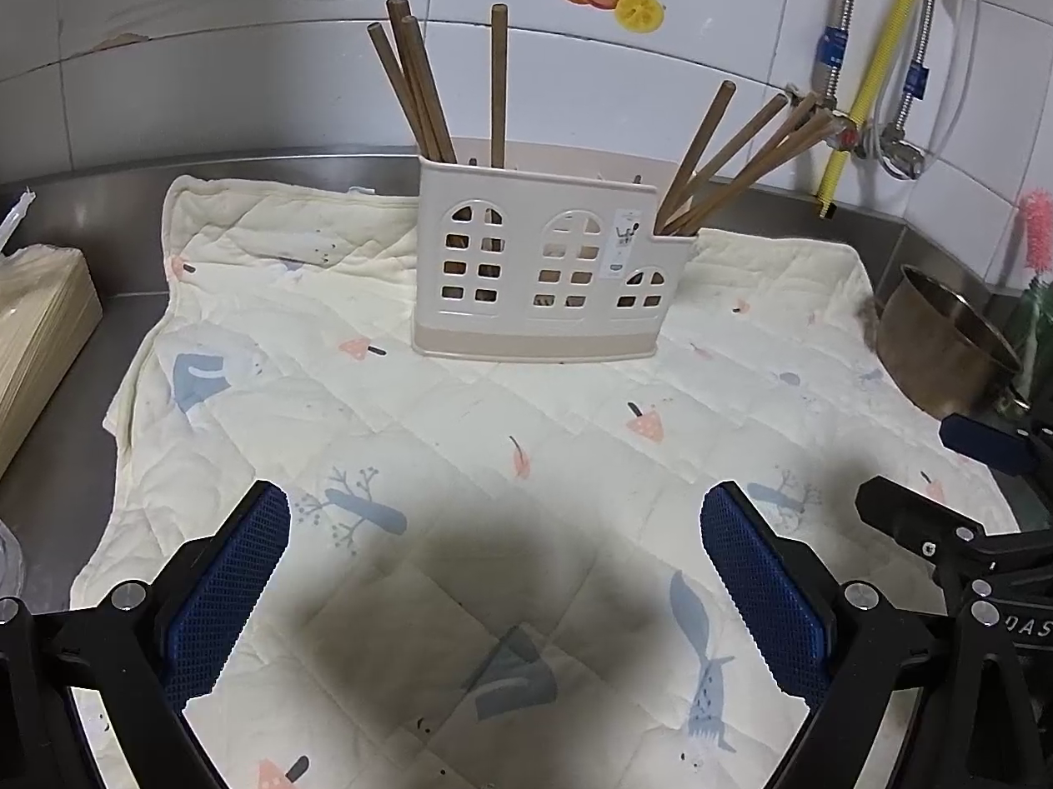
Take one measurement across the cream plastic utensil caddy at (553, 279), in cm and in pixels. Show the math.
Actual span ≈ 15.5 cm
Edge pixels: (550, 361), (559, 147)
Span in the image = √((559 − 550)² + (361 − 147)²) = 214 px
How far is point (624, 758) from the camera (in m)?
0.162
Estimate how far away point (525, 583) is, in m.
0.234
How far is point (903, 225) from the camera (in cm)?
52.1
